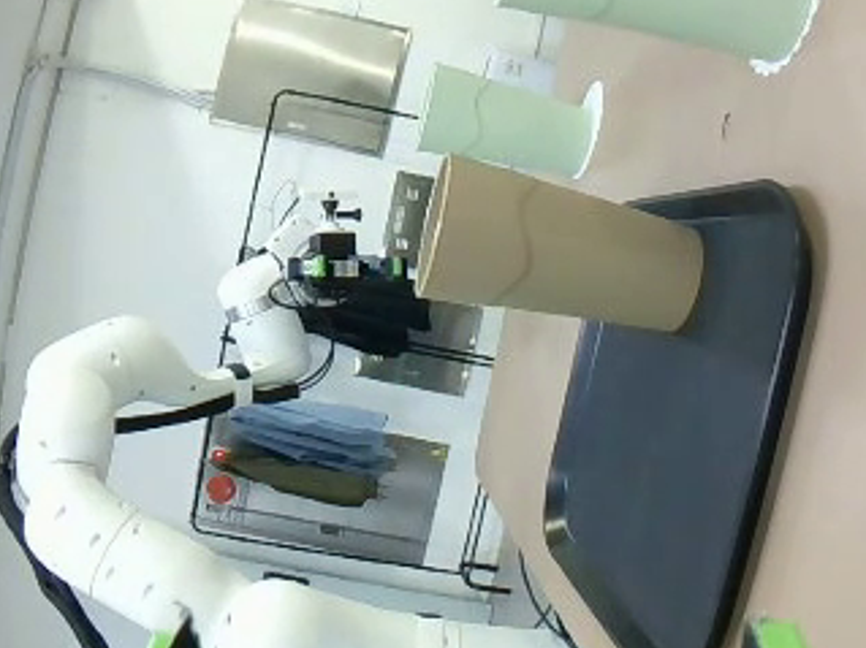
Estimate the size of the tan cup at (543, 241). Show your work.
Physical size ≈ 16.2 cm
Endpoints: (424, 225), (701, 264)
Size in the image = √((701 - 424)² + (264 - 225)²) = 280 px
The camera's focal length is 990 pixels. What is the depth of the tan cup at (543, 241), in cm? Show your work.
Distance from the camera = focal length × physical size / size in the image = 990 × 16.2 / 280 = 57.3 cm
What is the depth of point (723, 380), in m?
0.495
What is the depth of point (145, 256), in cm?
417.8
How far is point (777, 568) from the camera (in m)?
0.410
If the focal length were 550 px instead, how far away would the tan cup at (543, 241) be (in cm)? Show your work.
Distance from the camera = focal length × physical size / size in the image = 550 × 16.2 / 280 = 31.8 cm
